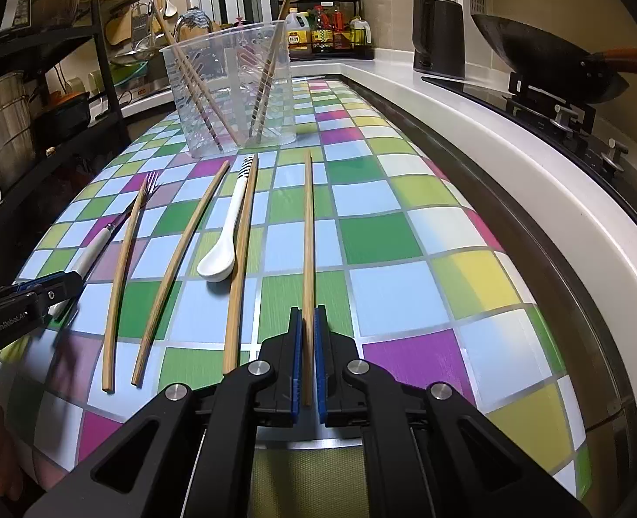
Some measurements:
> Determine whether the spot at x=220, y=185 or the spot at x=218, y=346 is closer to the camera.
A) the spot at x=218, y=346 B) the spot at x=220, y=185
A)
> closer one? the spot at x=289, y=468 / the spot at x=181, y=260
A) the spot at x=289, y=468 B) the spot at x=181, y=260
A)
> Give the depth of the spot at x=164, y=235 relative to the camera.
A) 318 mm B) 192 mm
B)
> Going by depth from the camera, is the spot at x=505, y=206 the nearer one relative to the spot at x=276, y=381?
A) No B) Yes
A)
